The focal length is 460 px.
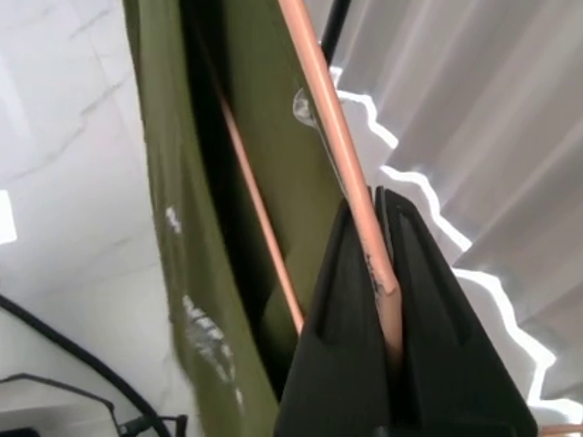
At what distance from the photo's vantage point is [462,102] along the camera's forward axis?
123.8 cm

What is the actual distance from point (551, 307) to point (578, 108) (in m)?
0.520

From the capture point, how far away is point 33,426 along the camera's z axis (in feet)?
2.460

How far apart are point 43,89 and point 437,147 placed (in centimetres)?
124.4

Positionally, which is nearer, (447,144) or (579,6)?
(579,6)

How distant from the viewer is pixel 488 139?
119.7 centimetres

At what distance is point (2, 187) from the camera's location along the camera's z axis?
4.171ft

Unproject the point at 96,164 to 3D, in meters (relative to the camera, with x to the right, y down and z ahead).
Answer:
(-0.555, -0.156, 1.366)

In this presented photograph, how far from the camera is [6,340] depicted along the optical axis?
3.460 ft

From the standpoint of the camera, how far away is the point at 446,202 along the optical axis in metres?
1.409

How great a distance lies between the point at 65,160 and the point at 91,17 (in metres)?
0.687

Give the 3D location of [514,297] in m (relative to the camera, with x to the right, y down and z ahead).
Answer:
(0.642, 0.228, 1.255)

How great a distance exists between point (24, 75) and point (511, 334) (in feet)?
5.529

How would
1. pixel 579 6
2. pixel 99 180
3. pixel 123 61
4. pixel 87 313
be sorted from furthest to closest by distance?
pixel 123 61, pixel 99 180, pixel 87 313, pixel 579 6

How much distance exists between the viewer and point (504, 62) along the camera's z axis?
1.086 m

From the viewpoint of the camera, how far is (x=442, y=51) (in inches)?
48.55

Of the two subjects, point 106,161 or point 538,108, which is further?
point 106,161

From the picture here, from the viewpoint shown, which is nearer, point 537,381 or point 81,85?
point 537,381

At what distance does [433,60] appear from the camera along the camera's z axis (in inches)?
50.49

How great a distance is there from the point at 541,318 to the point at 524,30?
749mm

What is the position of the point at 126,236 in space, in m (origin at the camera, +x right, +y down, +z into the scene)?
(-0.429, 0.048, 1.246)

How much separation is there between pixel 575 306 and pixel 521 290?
0.564 ft

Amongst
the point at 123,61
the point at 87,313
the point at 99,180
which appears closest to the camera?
the point at 87,313
